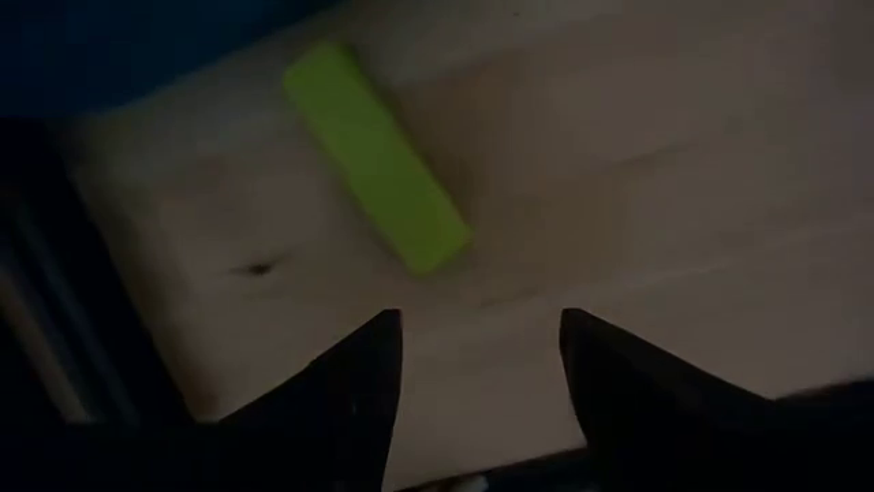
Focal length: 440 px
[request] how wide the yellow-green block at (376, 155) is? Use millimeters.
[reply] 26 millimeters
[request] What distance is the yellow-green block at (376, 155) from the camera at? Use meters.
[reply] 0.152 meters
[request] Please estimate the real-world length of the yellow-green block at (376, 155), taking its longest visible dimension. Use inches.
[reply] 3.3 inches
